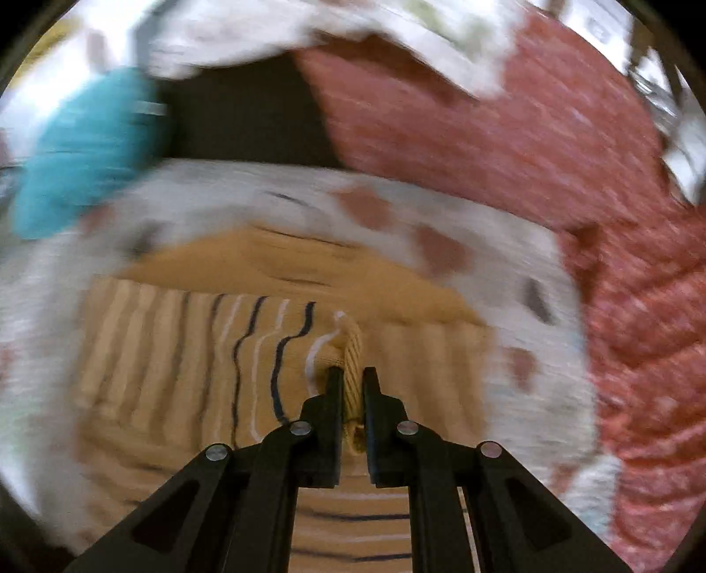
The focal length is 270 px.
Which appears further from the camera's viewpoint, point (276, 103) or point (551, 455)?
point (276, 103)

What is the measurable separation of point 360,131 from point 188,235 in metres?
0.27

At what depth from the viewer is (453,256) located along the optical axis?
0.32 metres

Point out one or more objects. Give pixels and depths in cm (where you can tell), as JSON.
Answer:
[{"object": "red knitted cloth", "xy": [552, 132], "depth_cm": 24.5}, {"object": "yellow striped garment", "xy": [198, 347], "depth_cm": 19.9}, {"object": "teal garment", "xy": [83, 163]}]

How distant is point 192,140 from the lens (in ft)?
1.14

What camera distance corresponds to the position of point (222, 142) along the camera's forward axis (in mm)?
354

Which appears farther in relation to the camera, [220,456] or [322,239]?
[322,239]

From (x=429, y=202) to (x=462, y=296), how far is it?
16.2 cm

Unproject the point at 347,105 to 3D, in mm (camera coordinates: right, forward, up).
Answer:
(-2, 306, 273)

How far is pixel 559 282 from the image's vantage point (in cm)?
33.7

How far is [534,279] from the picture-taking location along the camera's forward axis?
32.6cm

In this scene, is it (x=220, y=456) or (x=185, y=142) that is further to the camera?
(x=185, y=142)

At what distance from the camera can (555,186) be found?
316mm

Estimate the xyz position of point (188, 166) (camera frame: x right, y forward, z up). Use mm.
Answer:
(-266, 353, 224)

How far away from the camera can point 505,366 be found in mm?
255

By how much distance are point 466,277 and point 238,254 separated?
0.844 feet

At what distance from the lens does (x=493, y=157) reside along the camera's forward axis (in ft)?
1.05

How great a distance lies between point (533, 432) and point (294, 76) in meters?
0.53
